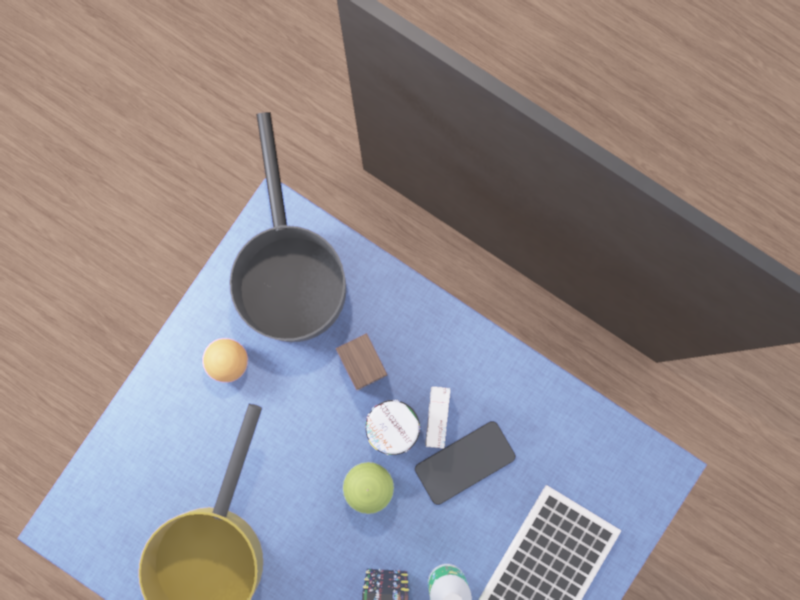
- Checking: how far is the jar near <392, 427> from my camera right now? Answer in a sentence.
- The jar near <392, 427> sits 5.3 feet from the camera.
- Of the spot at <235, 453> and the spot at <657, 553>, which sits deeper in the scene? Answer in a sentence.
- Comparing the spot at <235, 453> with the spot at <657, 553>, the object at greater depth is the spot at <657, 553>.
- Estimate depth: the ball near <225, 360>. Answer in a sentence.
- Measured from the camera, the ball near <225, 360> is 5.4 feet away.
- How far into the scene is the pot near <207, 543>, counting from the camera? Answer in a sentence.
- The distance from the camera to the pot near <207, 543> is 5.6 feet.
- Who is nearer to the camera, the spot at <359, 215> or the spot at <463, 468>? Answer in a sentence.
- In the comparison between the spot at <359, 215> and the spot at <463, 468>, the closer to the camera is the spot at <463, 468>.
- So which is further, the spot at <716, 554> or the spot at <355, 339>? Answer in a sentence.
- Ranking the spot at <716, 554> and the spot at <355, 339> by depth, the farther comes out as the spot at <716, 554>.
- What's the distance from my viewpoint to the spot at <345, 212>? Answer in a sentence.
- The depth of the spot at <345, 212> is 8.7 feet.
